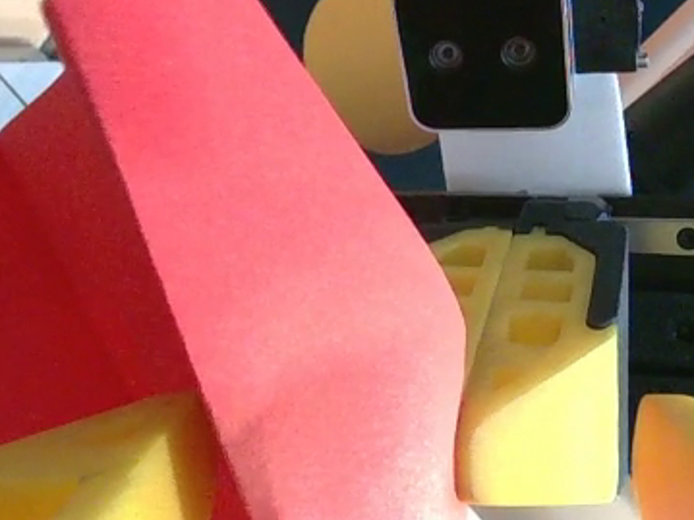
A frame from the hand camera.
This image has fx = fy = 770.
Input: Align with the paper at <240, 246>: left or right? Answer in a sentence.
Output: With respect to the fingers, the paper at <240, 246> is located on the left.
